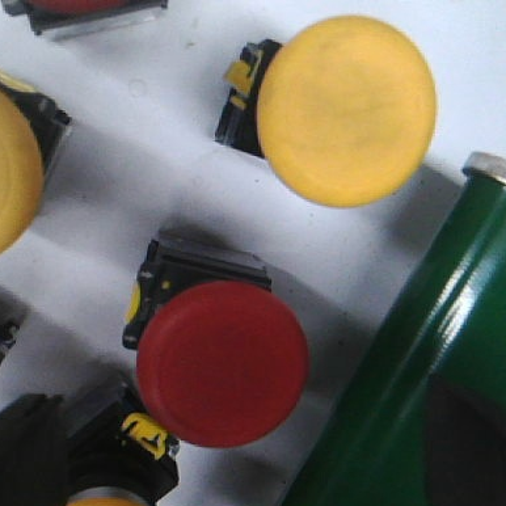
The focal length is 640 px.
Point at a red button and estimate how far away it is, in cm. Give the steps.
Pixel: (222, 361)
Endpoints: (138, 364), (307, 364)
Span in pixels = 307 − 138 = 169 px
Real span ≈ 3.7 cm
Depth = focal length × real span ÷ span in pixels = 640 × 3.7 ÷ 169 = 14.0 cm
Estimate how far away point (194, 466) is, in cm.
23.0
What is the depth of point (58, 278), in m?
0.206
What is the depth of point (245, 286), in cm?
14.0
